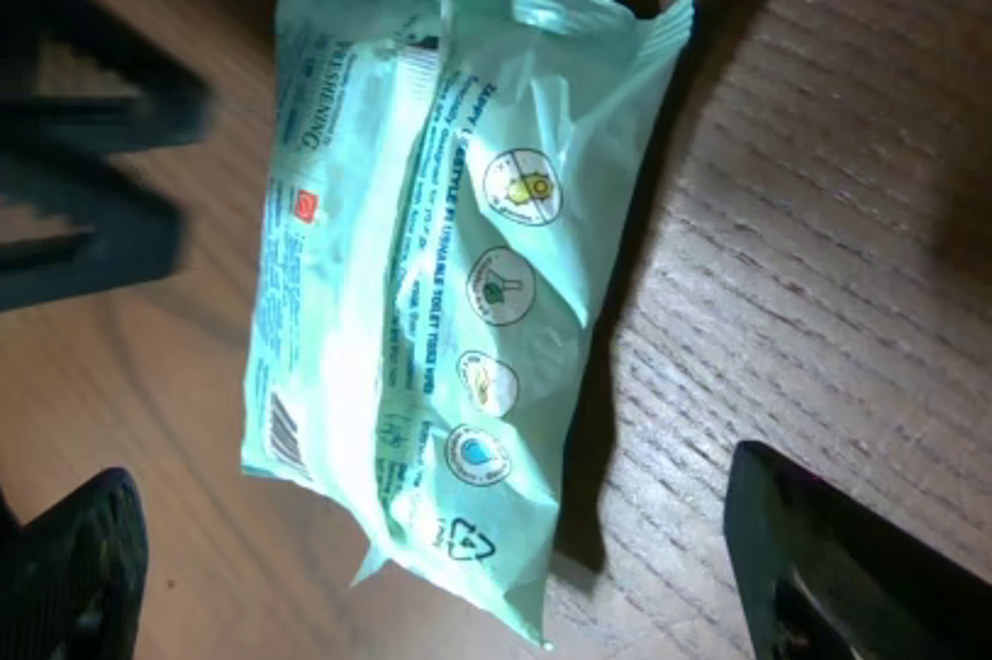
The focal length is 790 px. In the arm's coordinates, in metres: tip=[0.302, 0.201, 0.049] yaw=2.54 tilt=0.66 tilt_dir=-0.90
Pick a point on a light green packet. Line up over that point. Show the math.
Light green packet: at (439, 276)
Spot straight below the gripper: (592, 383)
Gap right in the image: about -0.019 m
Gap up in the image: about 0.019 m
Image right, in the arm's axes = (cos(yaw), sin(yaw)) = (cos(2.54), sin(2.54)) = (-0.824, 0.566)
Image up, in the arm's axes = (-sin(yaw), cos(yaw)) = (-0.566, -0.824)
Move = gap right * image right + gap up * image up = -0.019 * (-0.824, 0.566) + 0.019 * (-0.566, -0.824) = (0.005, -0.026) m
Target = tip + move = (0.302, 0.201) + (0.005, -0.026) = (0.307, 0.175) m
Length of the move = sqrt(0.005^2 + (-0.026)^2) = 0.026 m
Lined up before moving (within 0.02 m)? 0.026 >= 0.02, so no
